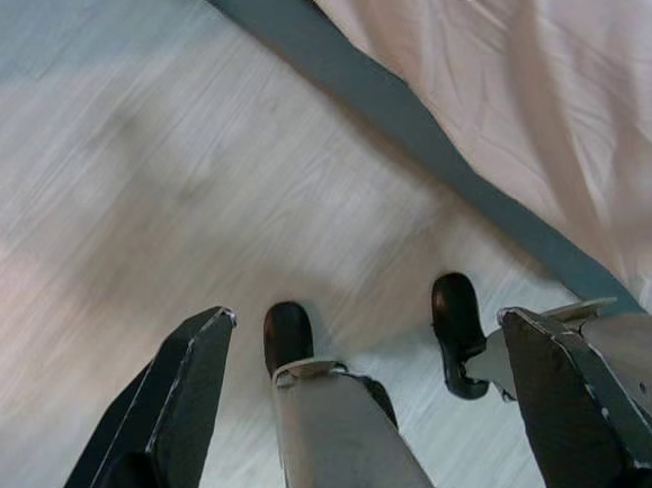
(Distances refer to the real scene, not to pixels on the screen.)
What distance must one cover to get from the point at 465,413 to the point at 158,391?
69.7cm

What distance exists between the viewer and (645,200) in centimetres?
34.5

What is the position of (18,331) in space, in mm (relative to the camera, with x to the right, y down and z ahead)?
(-421, 120, 633)

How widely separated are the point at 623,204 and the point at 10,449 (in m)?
0.778

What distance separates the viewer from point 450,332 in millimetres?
646

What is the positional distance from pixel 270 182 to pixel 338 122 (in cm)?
13.7

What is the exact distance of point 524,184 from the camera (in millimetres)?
414

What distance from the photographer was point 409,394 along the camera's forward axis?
67.9cm

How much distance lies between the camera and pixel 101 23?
2.216 ft

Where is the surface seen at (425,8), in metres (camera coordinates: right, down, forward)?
(0.071, -0.169, 0.329)

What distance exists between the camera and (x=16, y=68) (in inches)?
25.97

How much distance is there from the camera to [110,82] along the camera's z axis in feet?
2.194

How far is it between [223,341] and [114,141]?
645 millimetres

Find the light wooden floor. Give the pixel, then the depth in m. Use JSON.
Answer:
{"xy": [116, 162], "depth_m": 0.660}

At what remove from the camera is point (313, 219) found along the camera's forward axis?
678 millimetres
